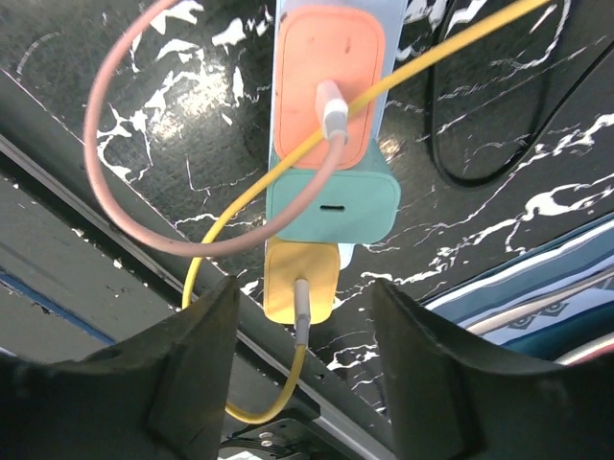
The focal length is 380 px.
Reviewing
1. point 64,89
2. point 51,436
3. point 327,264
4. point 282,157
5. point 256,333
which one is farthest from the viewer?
point 256,333

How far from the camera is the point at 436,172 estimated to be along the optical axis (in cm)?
19.6

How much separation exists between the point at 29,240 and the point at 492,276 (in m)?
0.28

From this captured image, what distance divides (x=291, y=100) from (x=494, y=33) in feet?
0.36

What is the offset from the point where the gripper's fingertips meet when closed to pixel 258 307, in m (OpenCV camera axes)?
(-0.033, 0.030, 0.103)

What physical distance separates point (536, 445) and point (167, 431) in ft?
0.21

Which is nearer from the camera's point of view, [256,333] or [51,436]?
[51,436]

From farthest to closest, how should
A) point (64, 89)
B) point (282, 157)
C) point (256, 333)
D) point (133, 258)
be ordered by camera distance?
1. point (256, 333)
2. point (133, 258)
3. point (64, 89)
4. point (282, 157)

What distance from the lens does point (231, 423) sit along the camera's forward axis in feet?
1.10

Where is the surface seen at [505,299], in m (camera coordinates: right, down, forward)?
(0.132, 0.044, 0.253)

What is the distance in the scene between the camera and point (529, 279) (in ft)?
0.79

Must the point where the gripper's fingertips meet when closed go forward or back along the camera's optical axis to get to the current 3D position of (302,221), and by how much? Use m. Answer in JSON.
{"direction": "back", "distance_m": 0.025}

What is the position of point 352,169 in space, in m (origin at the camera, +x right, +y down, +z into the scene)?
(0.013, -0.020, 0.114)

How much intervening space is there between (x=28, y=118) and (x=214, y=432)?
0.16 metres

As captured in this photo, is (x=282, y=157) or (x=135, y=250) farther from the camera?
(x=135, y=250)

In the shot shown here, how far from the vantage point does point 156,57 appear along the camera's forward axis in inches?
6.13

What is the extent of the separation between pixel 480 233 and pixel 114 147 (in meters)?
0.20

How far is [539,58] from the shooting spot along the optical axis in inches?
6.45

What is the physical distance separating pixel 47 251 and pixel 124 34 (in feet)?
0.43

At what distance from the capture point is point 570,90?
17.2cm

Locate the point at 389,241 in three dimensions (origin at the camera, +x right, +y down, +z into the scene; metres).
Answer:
(0.046, 0.004, 0.222)

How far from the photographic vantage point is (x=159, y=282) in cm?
23.7

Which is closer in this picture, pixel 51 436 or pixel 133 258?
pixel 51 436

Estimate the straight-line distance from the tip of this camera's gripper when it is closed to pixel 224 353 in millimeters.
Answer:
44

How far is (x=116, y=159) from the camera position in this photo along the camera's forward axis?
0.18 metres

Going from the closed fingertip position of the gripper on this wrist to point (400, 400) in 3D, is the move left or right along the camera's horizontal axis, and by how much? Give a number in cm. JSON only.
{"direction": "right", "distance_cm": 2.6}

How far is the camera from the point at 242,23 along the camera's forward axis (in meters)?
0.15
